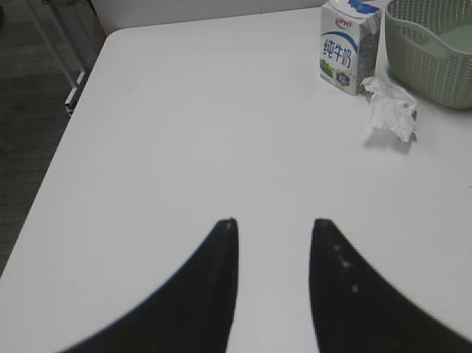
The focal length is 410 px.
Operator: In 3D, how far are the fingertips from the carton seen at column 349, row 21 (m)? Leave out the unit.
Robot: 0.401
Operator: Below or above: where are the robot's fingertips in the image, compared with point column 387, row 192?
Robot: below
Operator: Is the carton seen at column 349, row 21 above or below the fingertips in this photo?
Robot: above
